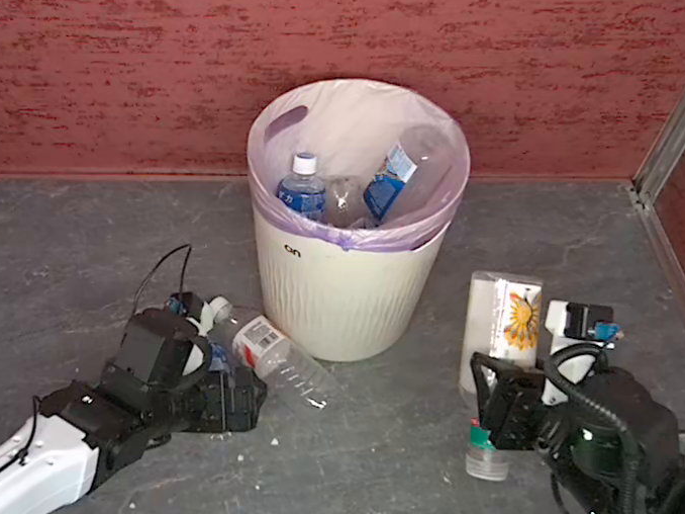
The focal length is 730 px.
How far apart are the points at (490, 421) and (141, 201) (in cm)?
72.6
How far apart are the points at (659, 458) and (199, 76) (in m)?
0.820
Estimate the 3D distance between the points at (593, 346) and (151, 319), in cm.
38.3
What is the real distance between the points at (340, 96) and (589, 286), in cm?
49.3
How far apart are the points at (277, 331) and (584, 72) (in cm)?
60.5
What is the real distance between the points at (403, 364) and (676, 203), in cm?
57.6
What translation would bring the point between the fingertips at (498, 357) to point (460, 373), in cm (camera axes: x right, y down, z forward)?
-3.3, 2.0, 2.0
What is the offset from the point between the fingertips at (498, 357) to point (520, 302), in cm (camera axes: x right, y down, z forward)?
1.5, -5.8, -2.2
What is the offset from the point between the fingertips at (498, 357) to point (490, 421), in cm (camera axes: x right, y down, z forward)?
-2.8, 4.9, -6.5
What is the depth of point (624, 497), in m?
0.518
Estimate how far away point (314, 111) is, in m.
0.959
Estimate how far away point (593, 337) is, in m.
0.617
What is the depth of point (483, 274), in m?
0.752
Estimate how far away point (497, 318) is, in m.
0.715
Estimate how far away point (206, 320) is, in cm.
81.0
